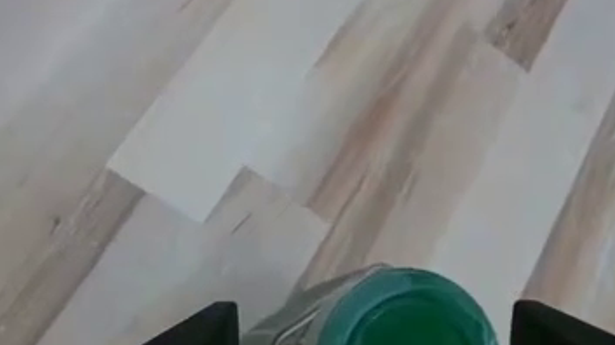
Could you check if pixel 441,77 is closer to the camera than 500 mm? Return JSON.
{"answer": true}

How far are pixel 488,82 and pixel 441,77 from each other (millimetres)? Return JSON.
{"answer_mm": 25}

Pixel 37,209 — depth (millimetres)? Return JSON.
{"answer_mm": 211}

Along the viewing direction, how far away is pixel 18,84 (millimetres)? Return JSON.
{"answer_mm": 223}

